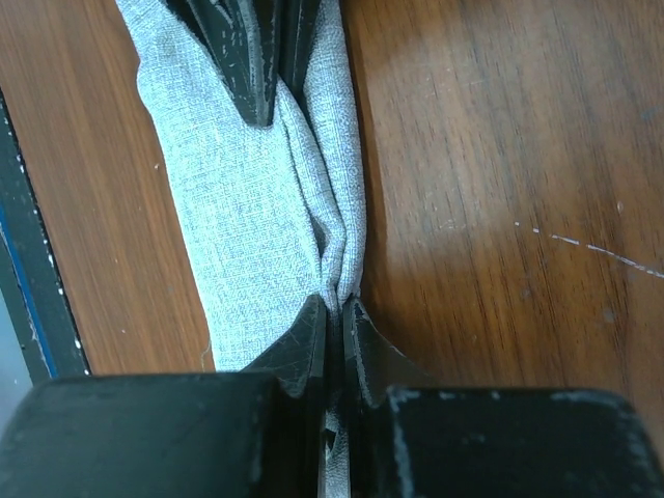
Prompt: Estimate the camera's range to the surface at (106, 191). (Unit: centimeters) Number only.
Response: 23.7

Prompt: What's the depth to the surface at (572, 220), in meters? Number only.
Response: 0.108

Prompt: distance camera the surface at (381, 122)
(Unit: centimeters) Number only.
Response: 13.2

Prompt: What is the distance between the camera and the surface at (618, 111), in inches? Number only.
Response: 3.8

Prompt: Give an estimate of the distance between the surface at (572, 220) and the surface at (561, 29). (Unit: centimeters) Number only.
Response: 4.8

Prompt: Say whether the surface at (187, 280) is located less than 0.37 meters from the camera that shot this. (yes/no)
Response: yes

